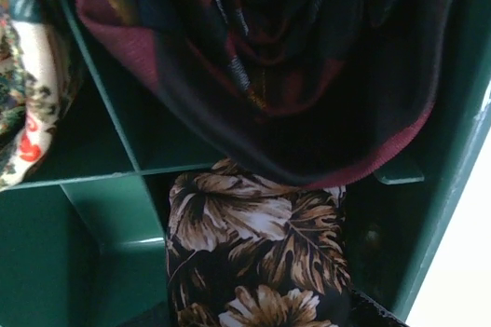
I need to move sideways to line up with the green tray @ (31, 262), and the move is 8.7 cm to the left.
